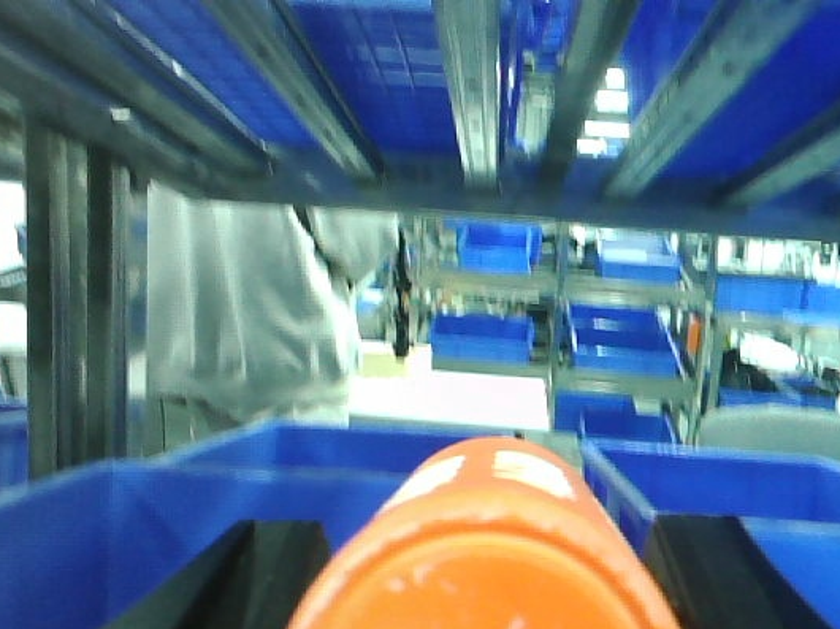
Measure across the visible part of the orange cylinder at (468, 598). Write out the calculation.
Real span ≈ 4.3 cm
Edge pixels: (301, 598), (666, 598)
Span in the image = 666 - 301 = 365 px
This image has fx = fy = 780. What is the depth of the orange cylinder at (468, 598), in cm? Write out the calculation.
Distance from the camera = focal length * real span / span in the image = 780 * 4.3 / 365 = 9.2 cm
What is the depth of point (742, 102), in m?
0.667
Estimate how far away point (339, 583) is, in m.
0.091
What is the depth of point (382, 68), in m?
0.672
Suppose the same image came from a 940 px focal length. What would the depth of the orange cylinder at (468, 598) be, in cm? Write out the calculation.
Distance from the camera = focal length * real span / span in the image = 940 * 4.3 / 365 = 11.1 cm
